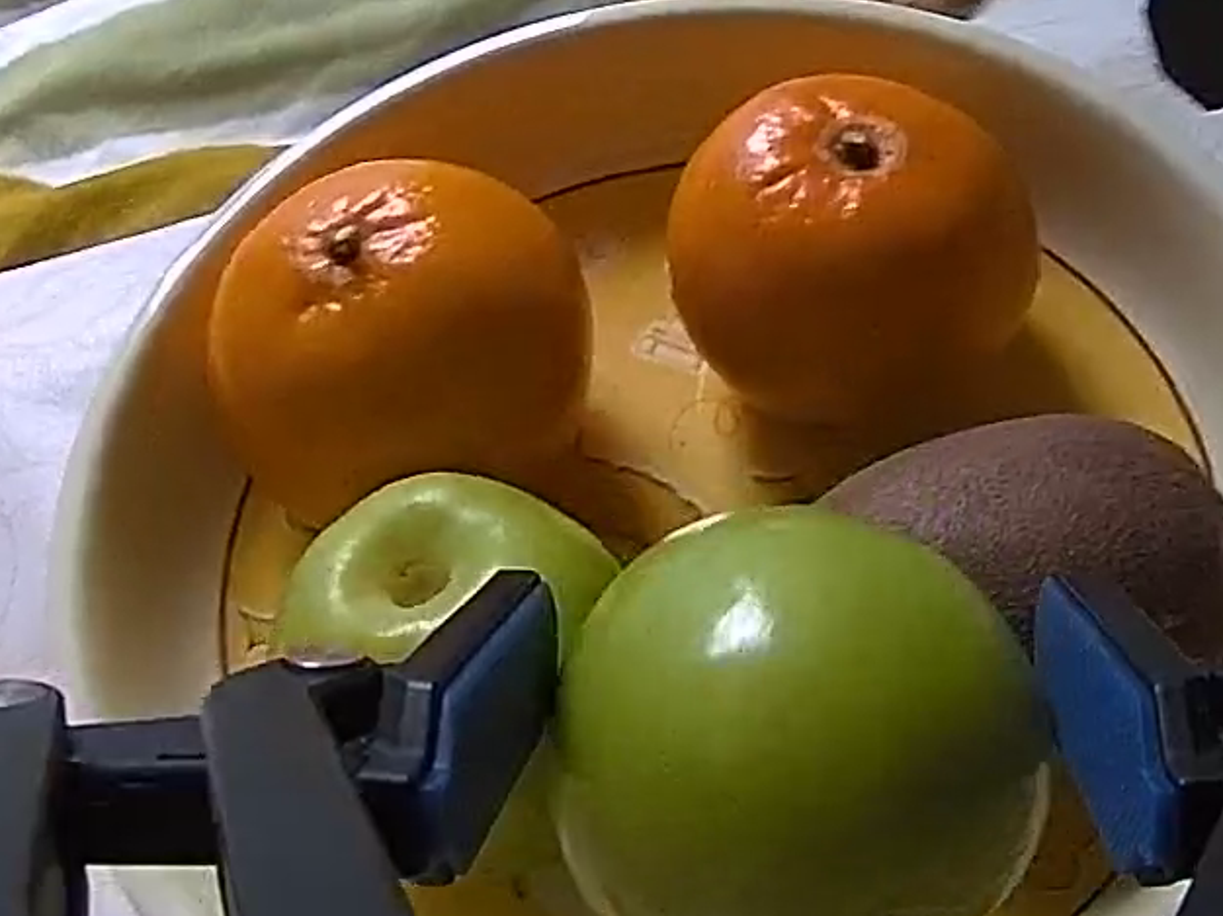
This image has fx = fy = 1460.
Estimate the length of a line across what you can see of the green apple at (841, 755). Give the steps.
True size ≈ 4.5 cm
Endpoints: (559, 755), (1046, 755)
Size in pixels = 1046 − 559 = 487 px
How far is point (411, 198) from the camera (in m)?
0.22
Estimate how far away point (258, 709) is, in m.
0.10
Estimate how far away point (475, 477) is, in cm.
19.2
